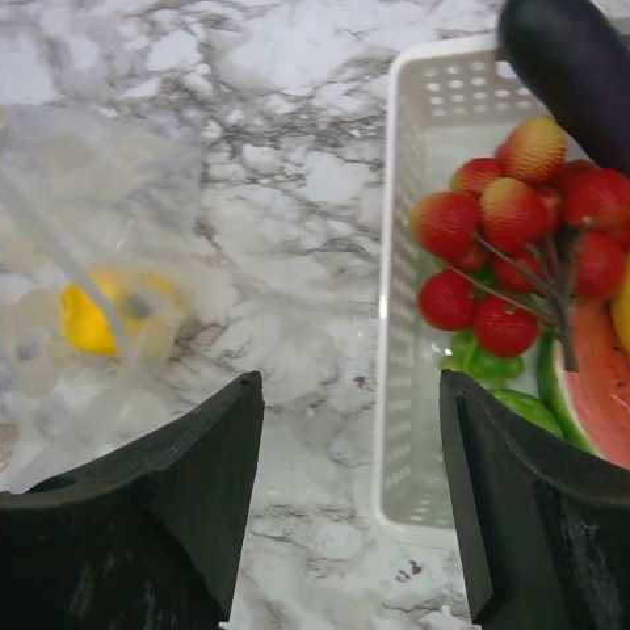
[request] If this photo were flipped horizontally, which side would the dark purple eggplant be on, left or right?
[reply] Left.
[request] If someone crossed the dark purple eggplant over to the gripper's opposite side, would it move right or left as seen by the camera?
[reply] Left.
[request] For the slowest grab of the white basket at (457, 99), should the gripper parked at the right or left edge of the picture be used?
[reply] Left.
